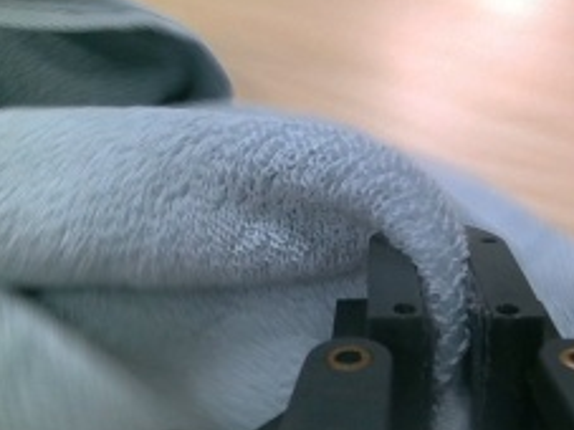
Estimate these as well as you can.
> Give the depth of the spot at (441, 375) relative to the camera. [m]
0.101 meters
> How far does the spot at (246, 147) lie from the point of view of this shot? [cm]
14.8 centimeters
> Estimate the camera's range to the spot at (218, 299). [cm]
15.8 centimeters
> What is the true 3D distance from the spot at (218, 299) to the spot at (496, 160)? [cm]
16.4 centimeters
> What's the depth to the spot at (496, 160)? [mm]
257 millimeters
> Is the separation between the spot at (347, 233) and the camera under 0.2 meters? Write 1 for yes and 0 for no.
1
